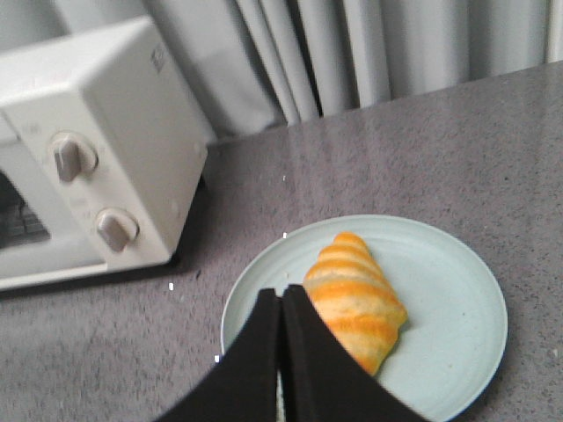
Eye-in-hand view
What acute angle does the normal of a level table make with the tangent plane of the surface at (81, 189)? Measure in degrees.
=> 1 deg
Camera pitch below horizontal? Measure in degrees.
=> 35 deg
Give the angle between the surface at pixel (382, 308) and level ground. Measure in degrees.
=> 56 deg
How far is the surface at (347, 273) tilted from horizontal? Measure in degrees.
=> 18 deg
